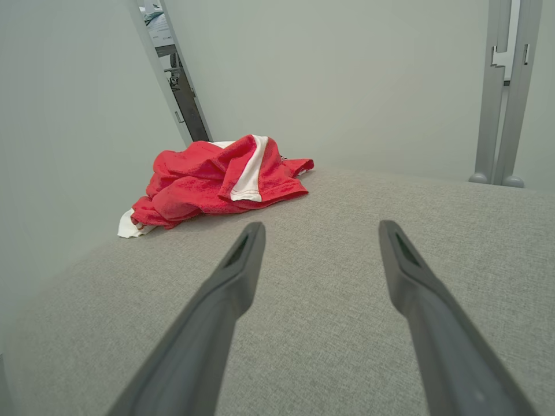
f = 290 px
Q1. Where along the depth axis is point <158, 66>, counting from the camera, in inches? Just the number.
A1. 34.0

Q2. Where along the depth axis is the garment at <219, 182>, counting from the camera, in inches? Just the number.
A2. 16.8

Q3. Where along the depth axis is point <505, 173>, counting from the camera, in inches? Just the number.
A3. 22.1

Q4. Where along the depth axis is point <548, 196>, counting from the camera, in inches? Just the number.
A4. 11.5

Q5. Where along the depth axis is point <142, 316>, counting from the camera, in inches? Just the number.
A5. 11.8

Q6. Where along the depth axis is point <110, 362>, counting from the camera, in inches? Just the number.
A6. 10.6

